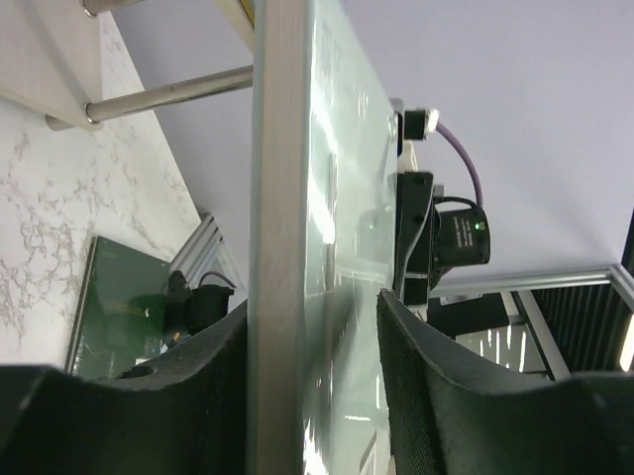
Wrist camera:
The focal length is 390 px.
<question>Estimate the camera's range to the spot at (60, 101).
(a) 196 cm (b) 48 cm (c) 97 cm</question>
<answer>b</answer>
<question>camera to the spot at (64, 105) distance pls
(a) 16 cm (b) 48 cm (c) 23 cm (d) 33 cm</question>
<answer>b</answer>
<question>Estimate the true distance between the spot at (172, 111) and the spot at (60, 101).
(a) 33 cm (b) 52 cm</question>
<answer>a</answer>
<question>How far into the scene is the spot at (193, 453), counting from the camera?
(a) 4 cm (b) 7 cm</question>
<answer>b</answer>
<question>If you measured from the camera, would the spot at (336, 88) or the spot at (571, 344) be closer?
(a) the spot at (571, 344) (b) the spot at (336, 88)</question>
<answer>b</answer>
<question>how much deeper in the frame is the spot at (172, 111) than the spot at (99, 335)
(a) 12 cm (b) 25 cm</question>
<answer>b</answer>
